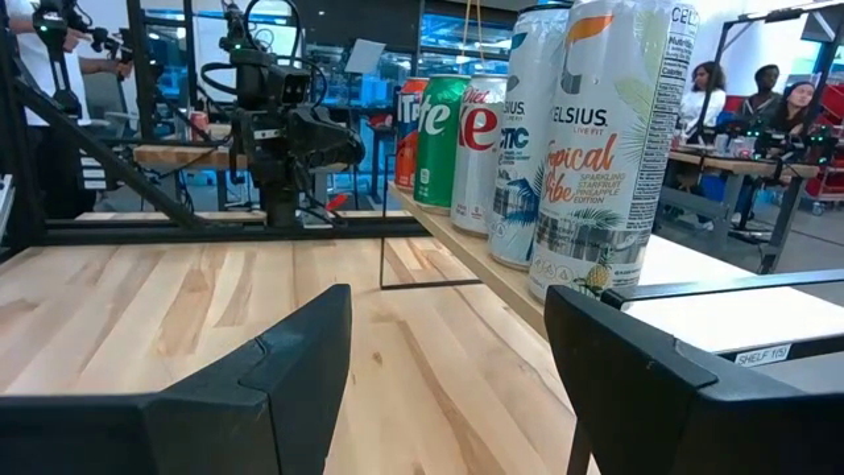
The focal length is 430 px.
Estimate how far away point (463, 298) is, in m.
0.523
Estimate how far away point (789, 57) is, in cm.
267.1
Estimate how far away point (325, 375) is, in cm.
8.1
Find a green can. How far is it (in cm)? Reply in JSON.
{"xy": [446, 86], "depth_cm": 39.0}
